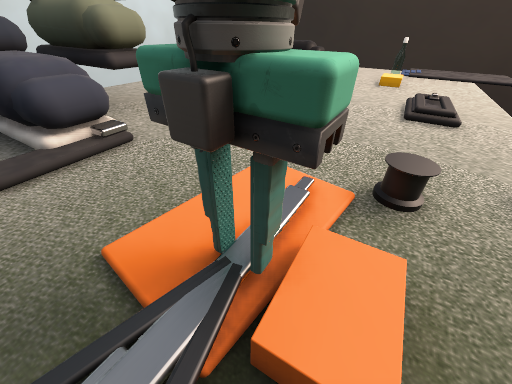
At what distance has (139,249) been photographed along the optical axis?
0.25m

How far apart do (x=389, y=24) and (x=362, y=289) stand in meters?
3.08

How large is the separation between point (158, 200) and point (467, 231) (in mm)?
432

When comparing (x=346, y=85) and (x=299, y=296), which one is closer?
(x=346, y=85)

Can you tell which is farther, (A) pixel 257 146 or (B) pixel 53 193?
(B) pixel 53 193

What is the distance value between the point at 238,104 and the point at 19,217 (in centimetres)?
37.4

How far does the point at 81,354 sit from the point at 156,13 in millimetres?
1895

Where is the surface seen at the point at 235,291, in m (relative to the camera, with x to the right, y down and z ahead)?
(-0.018, 0.086, 0.197)

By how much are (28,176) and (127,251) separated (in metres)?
0.28

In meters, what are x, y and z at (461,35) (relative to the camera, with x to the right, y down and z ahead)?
(1.914, -1.457, 2.131)

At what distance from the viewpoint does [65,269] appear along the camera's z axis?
246mm

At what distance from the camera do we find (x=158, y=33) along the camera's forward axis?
1524 millimetres

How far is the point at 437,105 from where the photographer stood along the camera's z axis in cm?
71.6

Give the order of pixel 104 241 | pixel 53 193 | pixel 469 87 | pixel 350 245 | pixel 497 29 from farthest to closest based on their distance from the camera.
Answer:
1. pixel 497 29
2. pixel 469 87
3. pixel 53 193
4. pixel 104 241
5. pixel 350 245

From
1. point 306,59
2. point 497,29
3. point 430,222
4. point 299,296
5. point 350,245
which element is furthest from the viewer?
point 497,29

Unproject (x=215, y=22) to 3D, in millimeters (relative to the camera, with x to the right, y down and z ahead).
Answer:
(-17, -73, 98)

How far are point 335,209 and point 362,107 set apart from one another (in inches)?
24.42

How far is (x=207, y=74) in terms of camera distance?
10.4 cm

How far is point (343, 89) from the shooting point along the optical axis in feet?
0.35

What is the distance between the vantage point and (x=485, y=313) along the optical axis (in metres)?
0.21

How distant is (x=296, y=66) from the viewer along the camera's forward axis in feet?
0.31

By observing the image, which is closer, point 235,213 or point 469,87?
point 235,213

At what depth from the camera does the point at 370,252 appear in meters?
0.22
